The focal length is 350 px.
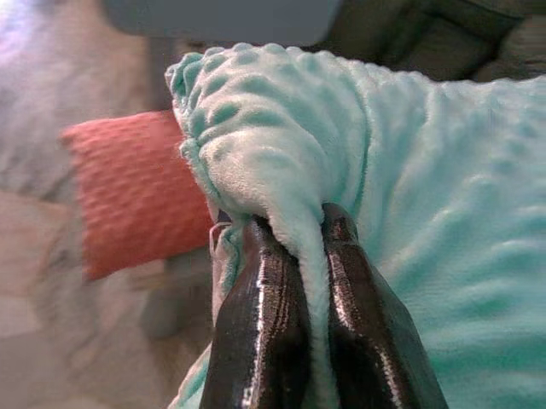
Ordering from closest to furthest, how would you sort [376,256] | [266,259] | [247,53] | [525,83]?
[266,259]
[376,256]
[247,53]
[525,83]

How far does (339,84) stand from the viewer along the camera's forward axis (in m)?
0.14

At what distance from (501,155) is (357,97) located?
6.6 centimetres

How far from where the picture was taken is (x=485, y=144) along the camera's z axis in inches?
5.85

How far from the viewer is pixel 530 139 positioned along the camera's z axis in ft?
0.52

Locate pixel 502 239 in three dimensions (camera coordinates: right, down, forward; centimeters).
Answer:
(7.4, 1.2, 11.4)

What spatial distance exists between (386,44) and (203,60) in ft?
2.90

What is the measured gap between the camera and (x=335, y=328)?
0.06m

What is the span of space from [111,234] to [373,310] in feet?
1.38

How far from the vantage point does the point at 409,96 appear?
156 millimetres

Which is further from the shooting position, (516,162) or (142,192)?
(142,192)

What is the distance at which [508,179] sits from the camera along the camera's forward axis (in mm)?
134

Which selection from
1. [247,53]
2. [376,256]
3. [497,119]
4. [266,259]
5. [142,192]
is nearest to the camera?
[266,259]

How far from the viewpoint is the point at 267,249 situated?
6.9 centimetres

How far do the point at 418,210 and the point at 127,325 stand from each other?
2.521ft

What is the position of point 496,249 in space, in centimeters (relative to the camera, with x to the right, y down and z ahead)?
(7.1, 1.5, 11.1)

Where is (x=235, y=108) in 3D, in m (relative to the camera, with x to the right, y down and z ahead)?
(-0.014, -0.030, 0.111)

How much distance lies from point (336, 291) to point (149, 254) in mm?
414

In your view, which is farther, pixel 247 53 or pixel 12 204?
pixel 12 204

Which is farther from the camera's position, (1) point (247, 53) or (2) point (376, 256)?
(1) point (247, 53)

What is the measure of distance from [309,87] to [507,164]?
0.09m

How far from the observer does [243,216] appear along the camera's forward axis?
9.2 centimetres

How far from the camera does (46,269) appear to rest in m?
0.78
